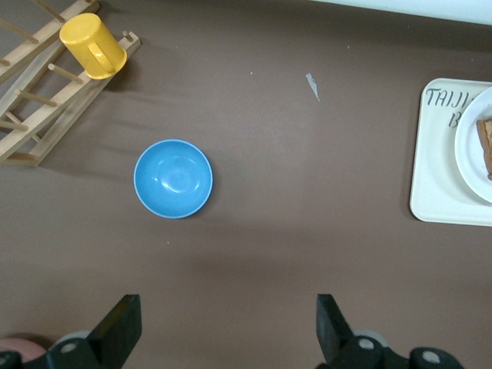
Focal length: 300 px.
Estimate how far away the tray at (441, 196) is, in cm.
55.6
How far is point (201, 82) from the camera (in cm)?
54.5
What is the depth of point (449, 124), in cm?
55.0
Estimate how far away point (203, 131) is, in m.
0.55
